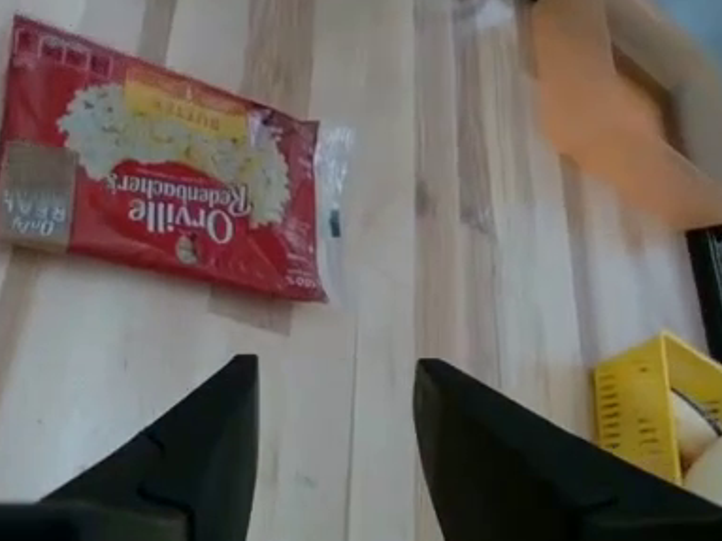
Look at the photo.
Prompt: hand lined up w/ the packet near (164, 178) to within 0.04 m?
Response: no

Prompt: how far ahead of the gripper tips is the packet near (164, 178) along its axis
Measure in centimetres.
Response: The packet near (164, 178): 17.6 cm.

